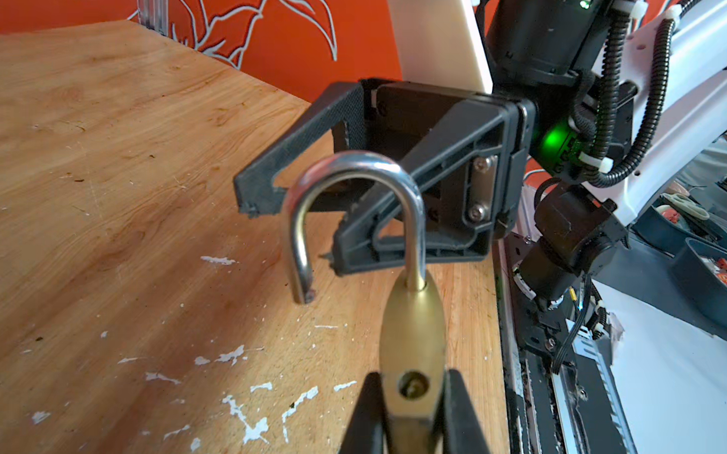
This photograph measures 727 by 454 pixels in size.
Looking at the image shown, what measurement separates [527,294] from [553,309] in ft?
0.13

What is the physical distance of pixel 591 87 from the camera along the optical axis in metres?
0.18

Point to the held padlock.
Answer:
(413,324)

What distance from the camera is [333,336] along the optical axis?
31.3cm

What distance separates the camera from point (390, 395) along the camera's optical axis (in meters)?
0.08

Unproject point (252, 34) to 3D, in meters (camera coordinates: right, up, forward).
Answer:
(-0.215, 0.359, 0.673)

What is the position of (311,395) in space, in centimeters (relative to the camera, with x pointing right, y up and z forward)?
(-3.7, -11.9, 27.4)

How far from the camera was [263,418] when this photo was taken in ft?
0.84

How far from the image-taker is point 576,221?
0.33m

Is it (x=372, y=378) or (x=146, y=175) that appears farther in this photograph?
(x=146, y=175)

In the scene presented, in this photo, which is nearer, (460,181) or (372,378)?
(372,378)

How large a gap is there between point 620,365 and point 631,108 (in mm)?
313

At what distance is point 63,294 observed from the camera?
28.3cm

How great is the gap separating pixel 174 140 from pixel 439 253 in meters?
0.41

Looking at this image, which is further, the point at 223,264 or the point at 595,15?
the point at 223,264

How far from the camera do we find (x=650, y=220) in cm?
61.8

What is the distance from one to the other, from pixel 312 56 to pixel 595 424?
0.69m

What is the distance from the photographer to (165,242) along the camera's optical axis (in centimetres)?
33.5
